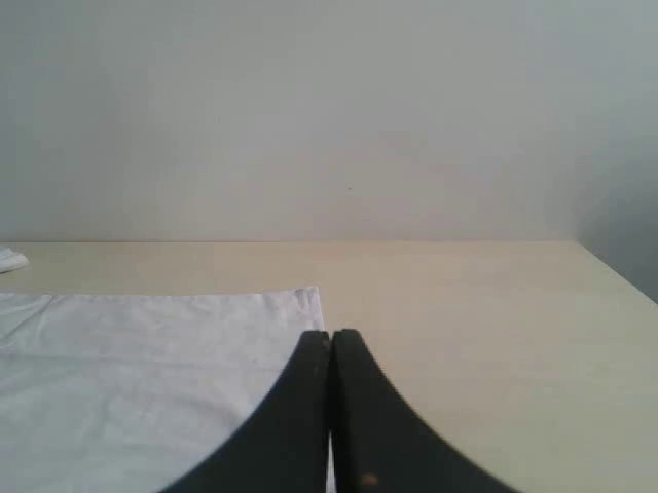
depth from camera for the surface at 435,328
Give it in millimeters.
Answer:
535 millimeters
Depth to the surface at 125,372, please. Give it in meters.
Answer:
0.451 meters
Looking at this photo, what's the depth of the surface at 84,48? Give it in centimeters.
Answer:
60.0 centimeters
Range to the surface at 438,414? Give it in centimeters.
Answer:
41.8 centimeters
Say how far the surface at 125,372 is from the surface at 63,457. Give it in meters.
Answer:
0.098 meters
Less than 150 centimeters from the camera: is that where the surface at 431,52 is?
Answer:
yes
